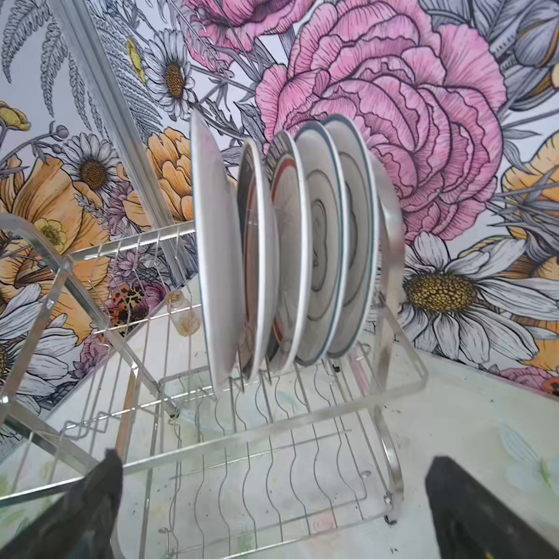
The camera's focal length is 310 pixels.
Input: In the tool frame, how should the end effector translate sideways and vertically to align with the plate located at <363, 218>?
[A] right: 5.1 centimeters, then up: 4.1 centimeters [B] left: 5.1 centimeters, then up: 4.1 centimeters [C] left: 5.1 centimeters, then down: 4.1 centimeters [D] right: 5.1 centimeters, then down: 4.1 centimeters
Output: A
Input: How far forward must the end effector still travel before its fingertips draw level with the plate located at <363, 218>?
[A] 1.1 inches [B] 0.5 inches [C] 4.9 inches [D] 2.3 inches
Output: C
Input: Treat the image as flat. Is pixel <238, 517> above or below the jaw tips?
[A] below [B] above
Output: A
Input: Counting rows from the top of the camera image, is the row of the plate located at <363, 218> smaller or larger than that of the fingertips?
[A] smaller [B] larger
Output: A
